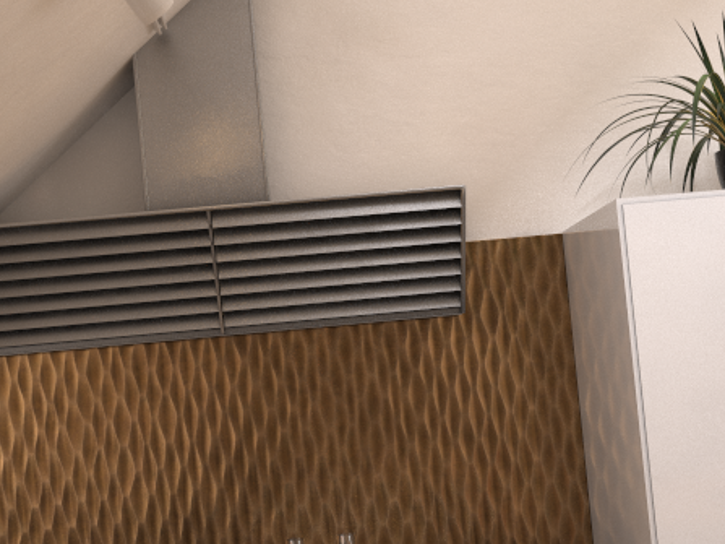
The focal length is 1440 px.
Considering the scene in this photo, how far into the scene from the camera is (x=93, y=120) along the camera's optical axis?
4576 millimetres

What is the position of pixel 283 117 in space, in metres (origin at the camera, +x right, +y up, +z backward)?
(-0.26, 0.50, -4.65)

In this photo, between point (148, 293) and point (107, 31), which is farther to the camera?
point (148, 293)

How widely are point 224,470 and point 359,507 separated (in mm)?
443

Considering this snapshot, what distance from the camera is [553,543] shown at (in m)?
4.57

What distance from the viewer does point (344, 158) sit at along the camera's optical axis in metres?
4.65

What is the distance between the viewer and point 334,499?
4551mm

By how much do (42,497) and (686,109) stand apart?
2352mm

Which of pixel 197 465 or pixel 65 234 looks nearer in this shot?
pixel 65 234

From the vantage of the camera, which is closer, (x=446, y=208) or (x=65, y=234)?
(x=65, y=234)

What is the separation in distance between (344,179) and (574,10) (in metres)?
0.94

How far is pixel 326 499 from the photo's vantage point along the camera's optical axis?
455cm

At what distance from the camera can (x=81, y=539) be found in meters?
4.50

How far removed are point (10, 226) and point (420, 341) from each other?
1328 mm

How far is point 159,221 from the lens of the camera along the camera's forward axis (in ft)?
14.0

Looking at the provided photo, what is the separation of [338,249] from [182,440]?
2.62 feet

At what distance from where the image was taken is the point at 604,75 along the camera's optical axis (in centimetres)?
472

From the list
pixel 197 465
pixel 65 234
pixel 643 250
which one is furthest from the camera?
pixel 197 465

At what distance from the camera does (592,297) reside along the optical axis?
169 inches

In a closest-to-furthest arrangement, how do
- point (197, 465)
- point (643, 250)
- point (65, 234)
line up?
point (643, 250), point (65, 234), point (197, 465)

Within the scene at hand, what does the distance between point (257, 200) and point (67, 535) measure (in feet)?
4.00

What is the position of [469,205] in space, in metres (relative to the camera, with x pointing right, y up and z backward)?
(0.35, 0.21, -4.65)

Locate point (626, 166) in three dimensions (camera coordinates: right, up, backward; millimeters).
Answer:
(862, 343, -4690)
